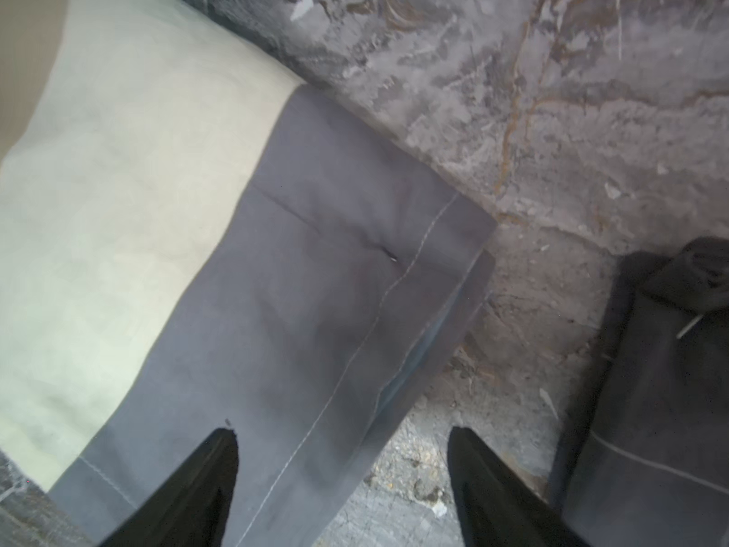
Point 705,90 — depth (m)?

0.13

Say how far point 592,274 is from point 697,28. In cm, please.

10

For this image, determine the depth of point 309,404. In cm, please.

13

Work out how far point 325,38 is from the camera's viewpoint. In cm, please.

14

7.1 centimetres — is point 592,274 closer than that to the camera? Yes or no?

No.

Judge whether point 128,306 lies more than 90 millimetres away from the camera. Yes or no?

Yes.

